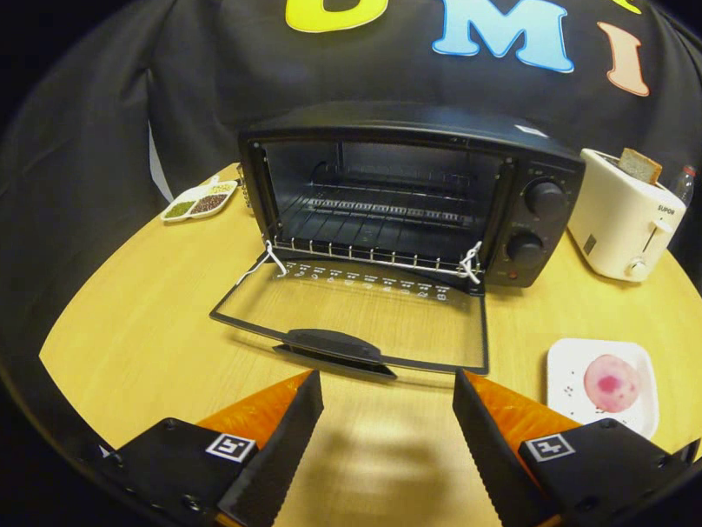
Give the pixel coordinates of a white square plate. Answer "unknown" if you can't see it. 570,365
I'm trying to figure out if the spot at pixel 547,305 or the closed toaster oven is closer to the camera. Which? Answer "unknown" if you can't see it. unknown
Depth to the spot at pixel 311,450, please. 175 millimetres or so.
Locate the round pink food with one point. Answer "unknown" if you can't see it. 610,383
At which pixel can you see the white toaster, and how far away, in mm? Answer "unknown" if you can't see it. 617,222, 251 millimetres
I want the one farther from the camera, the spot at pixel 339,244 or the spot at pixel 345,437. Looks like the spot at pixel 339,244.
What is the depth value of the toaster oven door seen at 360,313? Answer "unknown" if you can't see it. The depth is 296 millimetres.
